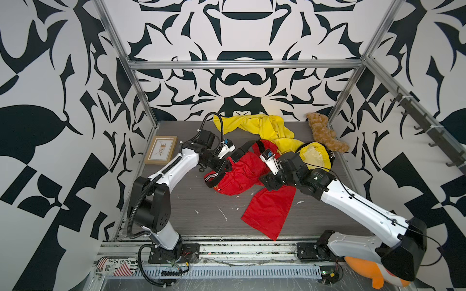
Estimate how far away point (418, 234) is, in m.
0.401
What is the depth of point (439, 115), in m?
0.605
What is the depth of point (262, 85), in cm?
105.9
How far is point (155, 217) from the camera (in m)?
0.454
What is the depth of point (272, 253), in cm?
76.6
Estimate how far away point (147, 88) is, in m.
1.047
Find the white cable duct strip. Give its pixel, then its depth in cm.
(190, 271), 71.5 cm
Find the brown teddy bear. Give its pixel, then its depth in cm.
(322, 133), 106.9 cm
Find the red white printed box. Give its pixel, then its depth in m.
(106, 266), 0.696 m
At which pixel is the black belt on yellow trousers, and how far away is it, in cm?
(332, 158), 102.0 cm
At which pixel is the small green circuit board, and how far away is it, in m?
(330, 274), 0.717 m
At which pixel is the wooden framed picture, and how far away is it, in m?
(161, 150), 1.066 m
